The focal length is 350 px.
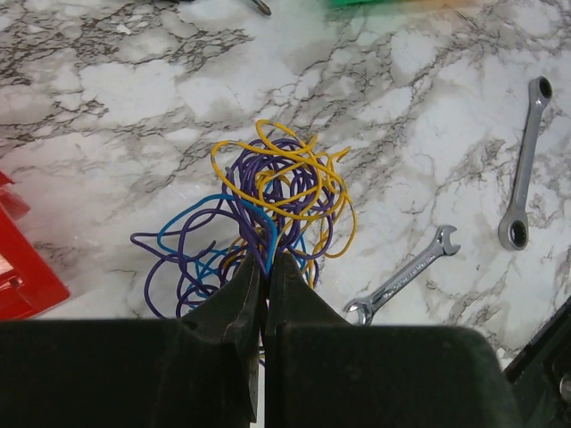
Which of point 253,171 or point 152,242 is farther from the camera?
point 152,242

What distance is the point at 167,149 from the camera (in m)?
0.231

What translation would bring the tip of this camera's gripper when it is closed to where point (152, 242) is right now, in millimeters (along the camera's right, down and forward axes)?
(-80, -3, 71)

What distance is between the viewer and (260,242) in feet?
0.453

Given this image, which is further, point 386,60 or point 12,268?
point 386,60

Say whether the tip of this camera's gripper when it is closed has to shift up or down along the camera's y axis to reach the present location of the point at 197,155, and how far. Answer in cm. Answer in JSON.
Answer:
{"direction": "up", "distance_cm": 6.2}

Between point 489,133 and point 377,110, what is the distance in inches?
6.21

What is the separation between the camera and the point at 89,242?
205mm

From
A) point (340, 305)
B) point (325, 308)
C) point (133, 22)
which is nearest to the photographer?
point (325, 308)

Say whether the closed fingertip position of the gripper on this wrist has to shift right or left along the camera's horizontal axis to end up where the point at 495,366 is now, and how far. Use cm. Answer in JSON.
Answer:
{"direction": "right", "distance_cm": 2.5}

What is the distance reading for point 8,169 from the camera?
19.2 centimetres

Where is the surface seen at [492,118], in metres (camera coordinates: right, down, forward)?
(0.230, -0.113, 0.390)

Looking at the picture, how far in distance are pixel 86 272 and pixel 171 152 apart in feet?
0.297

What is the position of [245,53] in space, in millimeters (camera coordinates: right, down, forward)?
(-32, -126, 264)

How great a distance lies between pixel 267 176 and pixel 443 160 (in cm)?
25.6

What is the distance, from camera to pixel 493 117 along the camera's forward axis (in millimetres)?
392

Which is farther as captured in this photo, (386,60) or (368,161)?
(386,60)

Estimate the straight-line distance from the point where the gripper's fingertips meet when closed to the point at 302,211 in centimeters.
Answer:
2.5

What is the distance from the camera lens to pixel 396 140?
1.056 ft

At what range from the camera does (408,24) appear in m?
0.346

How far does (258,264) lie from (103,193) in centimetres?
13.9

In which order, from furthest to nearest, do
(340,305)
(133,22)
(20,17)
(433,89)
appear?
1. (433,89)
2. (340,305)
3. (133,22)
4. (20,17)

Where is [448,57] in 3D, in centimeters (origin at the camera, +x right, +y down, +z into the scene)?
(17.1, -17.1, 36.8)

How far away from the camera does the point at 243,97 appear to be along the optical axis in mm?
259

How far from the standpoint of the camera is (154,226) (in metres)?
0.222

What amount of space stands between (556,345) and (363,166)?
317 mm

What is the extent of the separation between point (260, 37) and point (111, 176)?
156 millimetres
